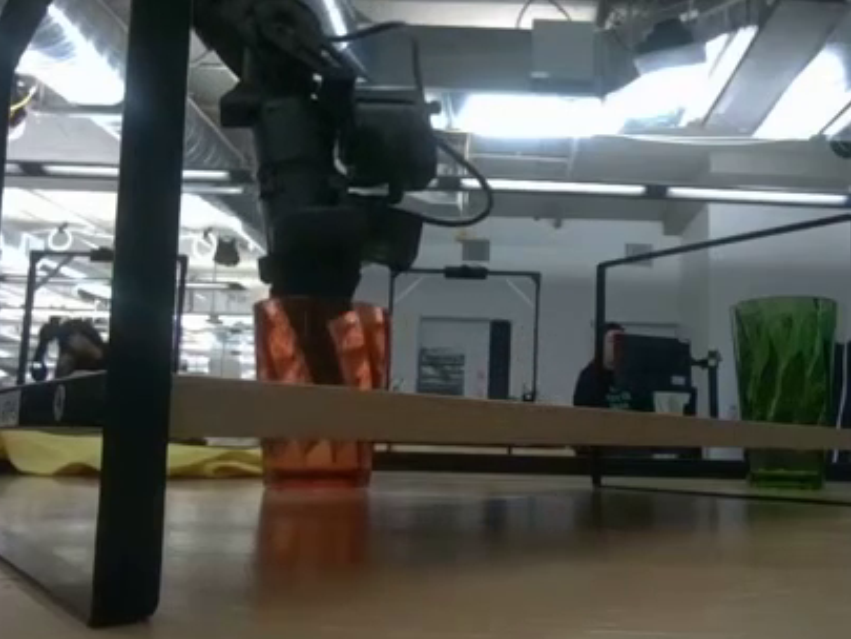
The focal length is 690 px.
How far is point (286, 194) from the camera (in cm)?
47.3
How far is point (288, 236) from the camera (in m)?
0.402
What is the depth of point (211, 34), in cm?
49.6
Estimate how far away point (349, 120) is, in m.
0.509
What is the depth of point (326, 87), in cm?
49.7
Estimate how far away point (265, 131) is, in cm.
48.1
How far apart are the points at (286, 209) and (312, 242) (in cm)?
2.4
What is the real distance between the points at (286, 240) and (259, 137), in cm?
13.0
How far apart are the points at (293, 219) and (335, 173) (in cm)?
10.8
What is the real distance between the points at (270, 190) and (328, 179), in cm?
4.1
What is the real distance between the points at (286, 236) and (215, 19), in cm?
19.4
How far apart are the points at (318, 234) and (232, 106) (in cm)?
15.0
